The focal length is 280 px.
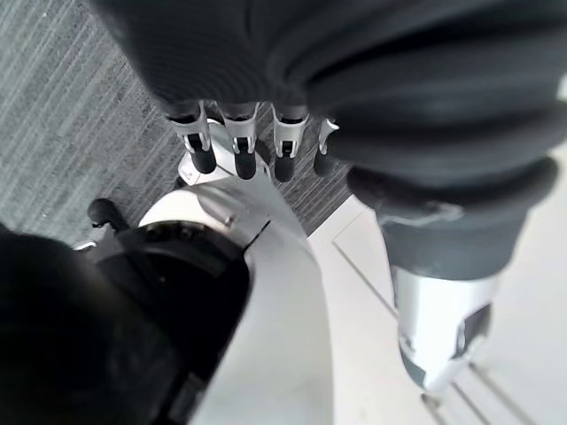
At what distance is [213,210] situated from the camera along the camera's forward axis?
12.0 cm

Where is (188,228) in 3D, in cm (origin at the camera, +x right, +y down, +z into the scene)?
(-3.7, 0.0, 10.1)

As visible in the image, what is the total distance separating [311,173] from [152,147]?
13.76 inches

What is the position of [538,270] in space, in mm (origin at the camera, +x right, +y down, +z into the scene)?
(272, 45, 303)

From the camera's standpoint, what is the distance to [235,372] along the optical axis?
7.5cm

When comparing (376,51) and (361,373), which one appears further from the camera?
(361,373)

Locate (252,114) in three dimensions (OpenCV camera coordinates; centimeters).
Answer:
(-1.8, -5.6, 13.6)

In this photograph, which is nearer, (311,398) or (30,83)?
(311,398)

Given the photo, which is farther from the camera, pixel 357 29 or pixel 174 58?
pixel 174 58

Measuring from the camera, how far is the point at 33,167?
1.863 feet

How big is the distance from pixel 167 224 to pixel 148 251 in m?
0.02

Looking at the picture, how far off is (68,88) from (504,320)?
776 millimetres

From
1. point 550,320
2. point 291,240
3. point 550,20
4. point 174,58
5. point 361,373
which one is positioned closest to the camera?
point 550,20

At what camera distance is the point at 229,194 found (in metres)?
0.14

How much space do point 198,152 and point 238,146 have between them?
0.86 inches

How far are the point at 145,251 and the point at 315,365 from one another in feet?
0.23

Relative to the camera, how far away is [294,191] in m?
0.67

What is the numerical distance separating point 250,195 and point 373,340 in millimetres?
344

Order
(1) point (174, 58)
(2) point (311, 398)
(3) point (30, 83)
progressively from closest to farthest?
(1) point (174, 58), (2) point (311, 398), (3) point (30, 83)

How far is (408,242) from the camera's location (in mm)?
61

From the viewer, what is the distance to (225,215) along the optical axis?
11.8 cm

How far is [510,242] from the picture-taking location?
0.06 m

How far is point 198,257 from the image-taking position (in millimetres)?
92
